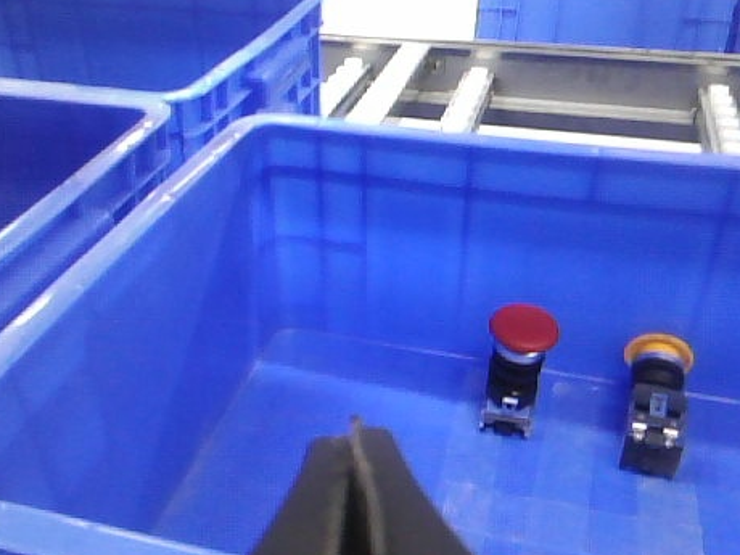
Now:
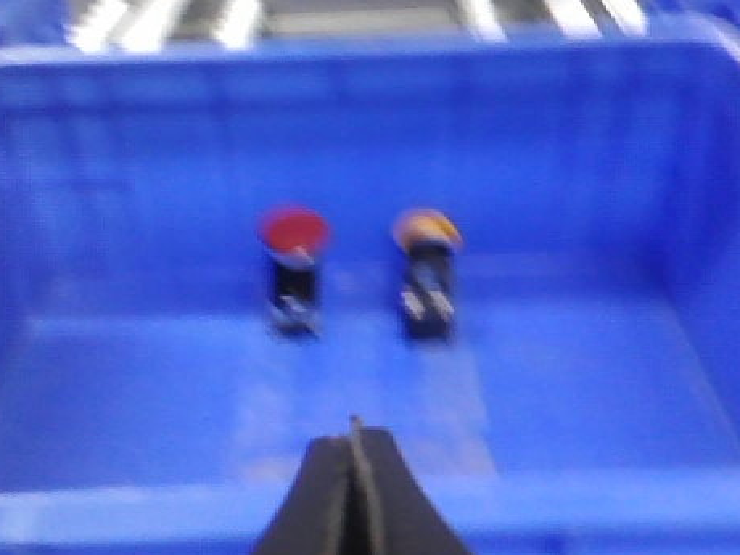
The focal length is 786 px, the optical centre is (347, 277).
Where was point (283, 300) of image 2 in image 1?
[500, 395]
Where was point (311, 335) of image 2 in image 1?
[520, 435]
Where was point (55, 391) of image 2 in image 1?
[267, 436]
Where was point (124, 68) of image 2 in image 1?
[384, 140]
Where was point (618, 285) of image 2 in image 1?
out of view
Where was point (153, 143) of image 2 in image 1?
[398, 218]
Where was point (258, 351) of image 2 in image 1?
[463, 438]
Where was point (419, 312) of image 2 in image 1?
[642, 437]
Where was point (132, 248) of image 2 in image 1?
[354, 310]
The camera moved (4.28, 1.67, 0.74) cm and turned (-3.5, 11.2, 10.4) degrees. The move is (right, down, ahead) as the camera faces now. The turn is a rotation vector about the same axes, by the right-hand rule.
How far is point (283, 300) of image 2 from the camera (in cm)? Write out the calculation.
Same point in image 1: (500, 395)
Lens distortion: small
Corrected for the turn = (500, 395) rotated by (3.5, -11.2, -10.4) degrees = (359, 330)
Disparity in x = 359 - 283 = 76 px
Pixels from centre = 359 - 347 = 12 px
Depth = (focal length * move right - pixels from centre * move ahead) / disparity = (786 * 4.28 - 12 * 0.74) / 76 = (3364.08 - 8.88) / 76 = 3355.2 / 76 = 44.1 cm
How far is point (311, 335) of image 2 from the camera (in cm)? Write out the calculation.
Same point in image 1: (520, 435)
Lens distortion: small
Corrected for the turn = (520, 435) rotated by (3.5, -11.2, -10.4) degrees = (384, 363)
Disparity in x = 384 - 311 = 73 px
Pixels from centre = 384 - 347 = 37 px
Depth = (focal length * move right - pixels from centre * move ahead) / disparity = (786 * 4.28 - 37 * 0.74) / 73 = (3364.08 - 27.38) / 73 = 3336.7 / 73 = 45.7 cm
